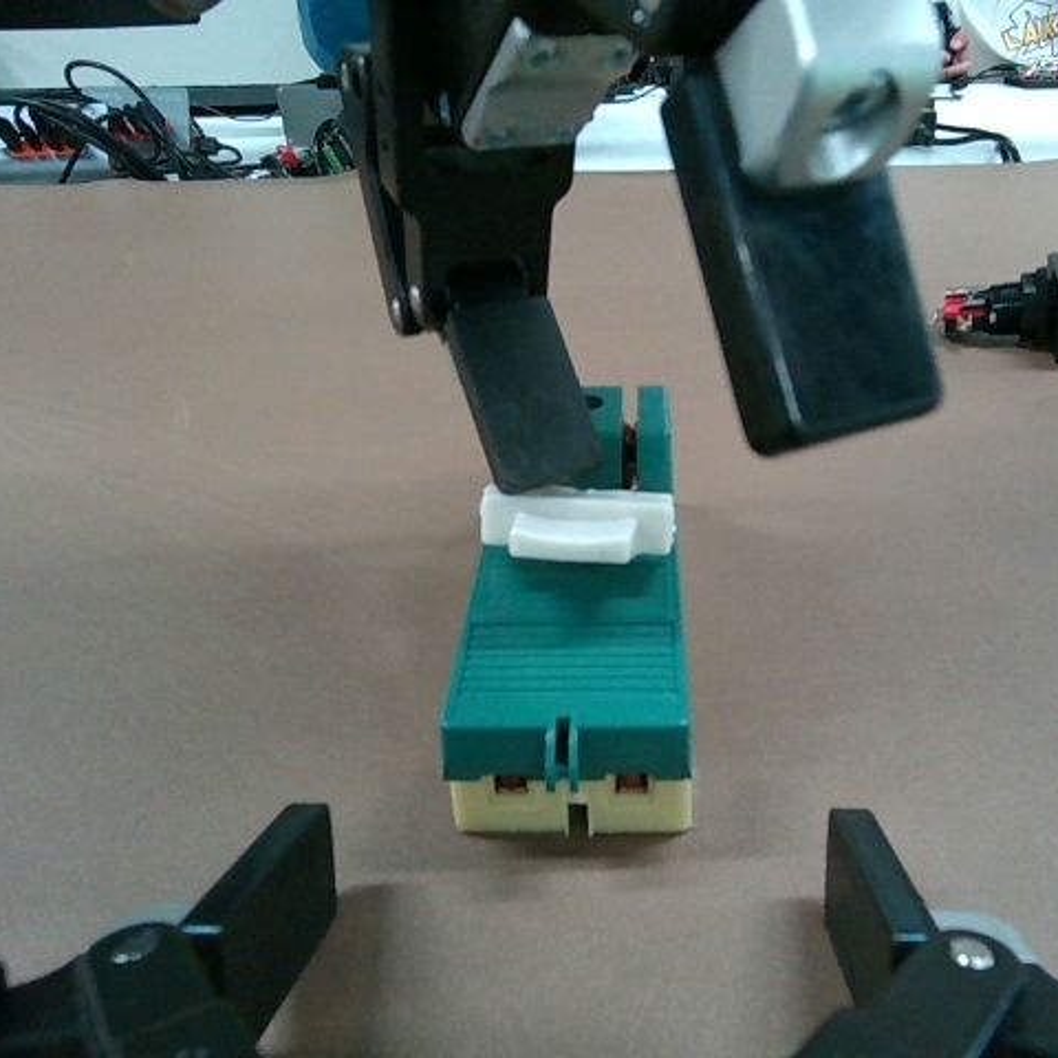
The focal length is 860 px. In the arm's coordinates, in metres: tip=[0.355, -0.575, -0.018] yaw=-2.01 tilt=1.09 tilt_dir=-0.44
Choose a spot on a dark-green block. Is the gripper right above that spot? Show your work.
Dark-green block: pixel (571, 664)
Spot straight below the gripper: (579, 861)
Offset right in the picture ≈ 0.000 m
Offset up in the picture ≈ 0.013 m
Picture right, in the arm's axes = (cos(yaw), sin(yaw)) = (cos(-2.01), sin(-2.01)) = (-0.425, -0.905)
Picture up, in the arm's axes = (-sin(yaw), cos(yaw)) = (0.905, -0.425)
Move = offset right × picture right + offset up × picture up = 0.000 × (-0.425, -0.905) + 0.013 × (0.905, -0.425) = (0.012, -0.006) m
Target = tip + move = (0.355, -0.575) + (0.012, -0.006) = (0.367, -0.581) m
Length of the move = √(0.012² + (-0.006)²) = 0.013 m
Lined up (within 0.02 m)? 0.013 < 0.02, so yes
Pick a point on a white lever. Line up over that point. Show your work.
White lever: pixel (576, 523)
Spot straight below the gripper: (579, 861)
Offset right in the picture ≈ 0.001 m
Offset up in the picture ≈ 0.038 m
Picture right, in the arm's axes = (cos(yaw), sin(yaw)) = (cos(-2.01), sin(-2.01)) = (-0.425, -0.905)
Picture up, in the arm's axes = (-sin(yaw), cos(yaw)) = (0.905, -0.425)
Move = offset right × picture right + offset up × picture up = 0.001 × (-0.425, -0.905) + 0.038 × (0.905, -0.425) = (0.034, -0.017) m
Target = tip + move = (0.355, -0.575) + (0.034, -0.017) = (0.389, -0.592) m
Length of the move = √(0.034² + (-0.017)²) = 0.038 m
Lined up before moving (within 0.02 m)? 0.038 ≥ 0.02, so no
